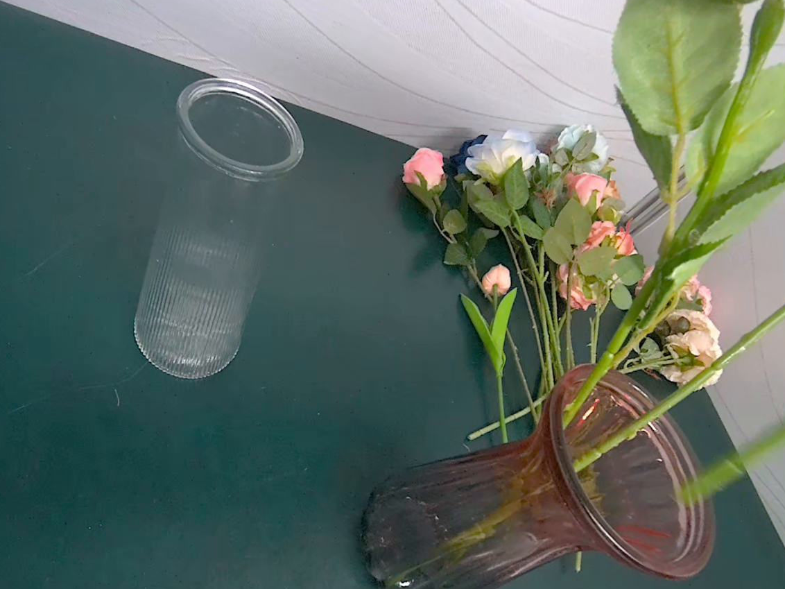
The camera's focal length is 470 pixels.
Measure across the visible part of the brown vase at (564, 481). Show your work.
Physical size ≈ 21.4 cm
Endpoints: (366, 508), (697, 463)
Size in pixels = √((697 − 366)² + (508 − 463)²) = 334 px
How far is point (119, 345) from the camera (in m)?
0.369
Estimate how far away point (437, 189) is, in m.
0.600
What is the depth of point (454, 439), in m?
0.462
